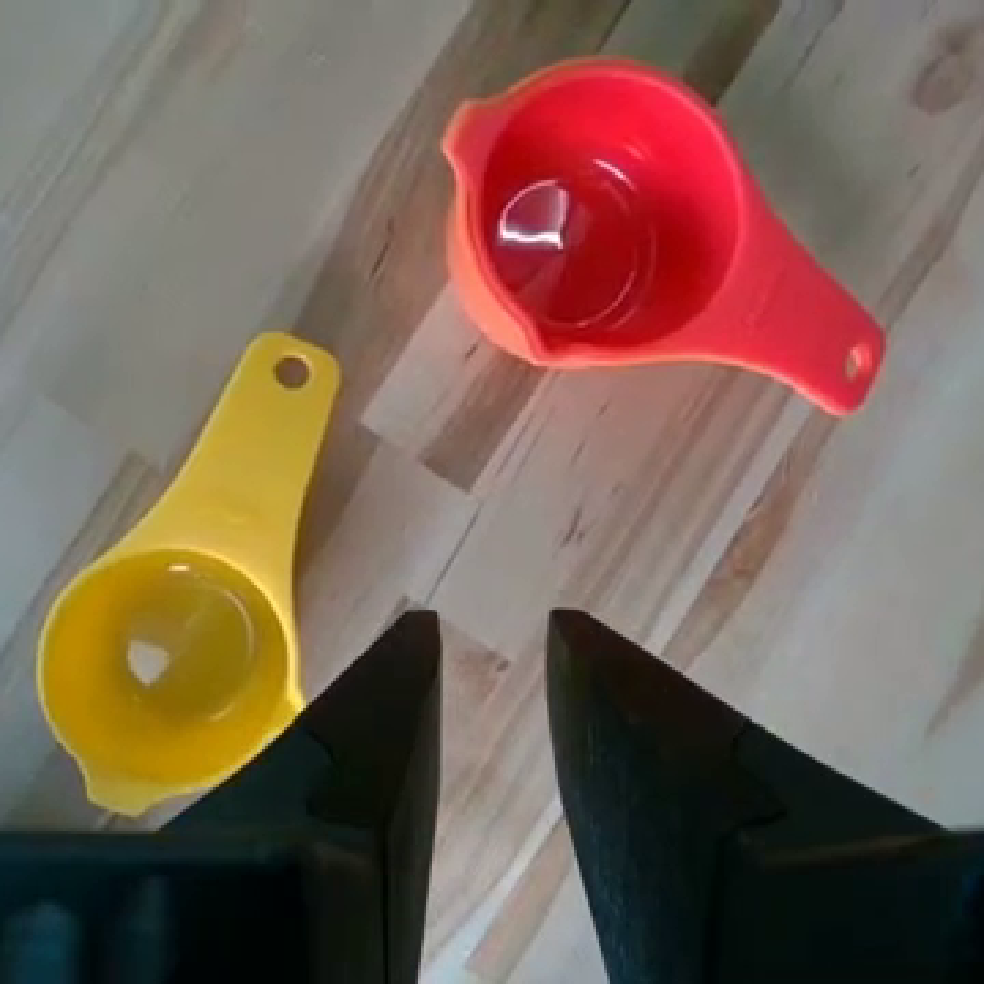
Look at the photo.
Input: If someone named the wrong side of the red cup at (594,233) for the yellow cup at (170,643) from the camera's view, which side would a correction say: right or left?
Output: left
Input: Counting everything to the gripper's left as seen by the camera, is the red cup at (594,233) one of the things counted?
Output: no
